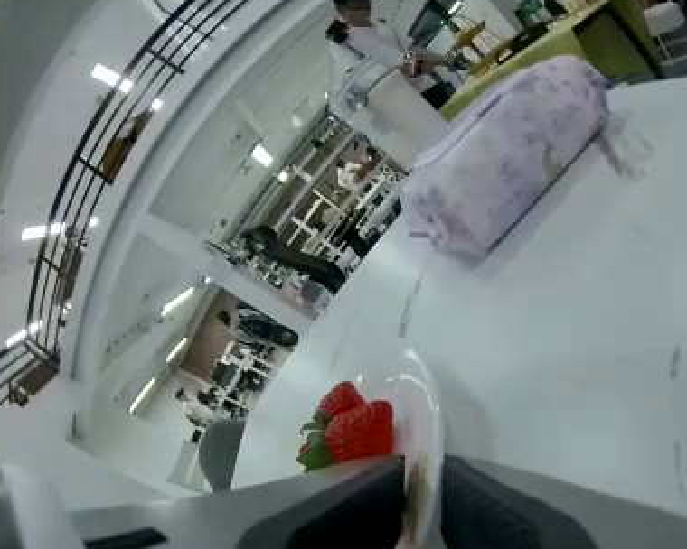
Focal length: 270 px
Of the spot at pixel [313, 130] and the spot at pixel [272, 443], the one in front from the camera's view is the spot at pixel [272, 443].
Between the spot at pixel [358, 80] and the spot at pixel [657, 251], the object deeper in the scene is the spot at pixel [358, 80].
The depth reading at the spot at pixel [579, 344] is 91 mm.
